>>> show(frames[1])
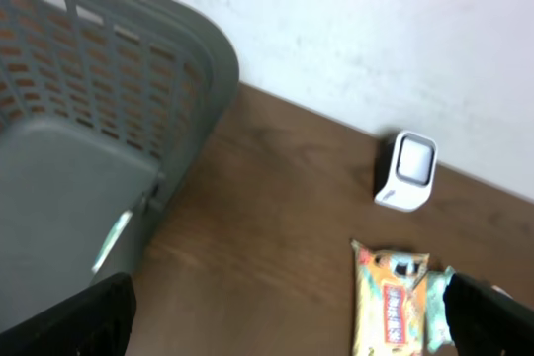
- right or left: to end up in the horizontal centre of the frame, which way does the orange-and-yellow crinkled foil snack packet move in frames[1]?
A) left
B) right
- A)
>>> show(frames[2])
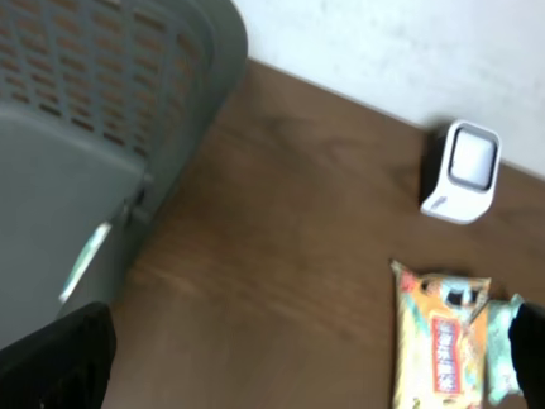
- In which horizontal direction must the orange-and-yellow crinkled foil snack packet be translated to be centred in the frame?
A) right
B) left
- B)
